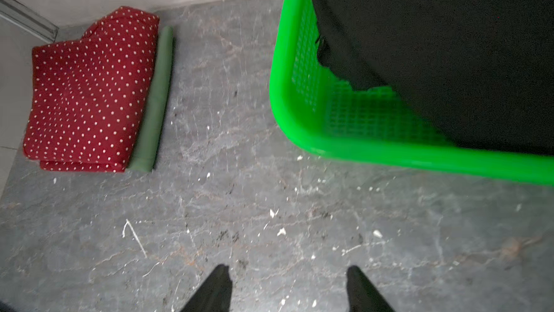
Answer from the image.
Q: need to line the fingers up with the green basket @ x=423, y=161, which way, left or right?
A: Right!
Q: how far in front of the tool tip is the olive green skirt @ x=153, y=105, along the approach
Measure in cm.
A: The olive green skirt @ x=153, y=105 is 26.1 cm ahead.
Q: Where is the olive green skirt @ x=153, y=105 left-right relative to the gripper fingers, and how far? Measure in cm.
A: 21.6 cm to the left.
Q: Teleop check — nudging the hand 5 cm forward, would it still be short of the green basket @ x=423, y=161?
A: Yes
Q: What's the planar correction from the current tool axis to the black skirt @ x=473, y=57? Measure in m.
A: You'd move 0.129 m to the right and 0.078 m up.
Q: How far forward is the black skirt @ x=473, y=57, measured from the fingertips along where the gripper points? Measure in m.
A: 0.101 m from the fingertips.
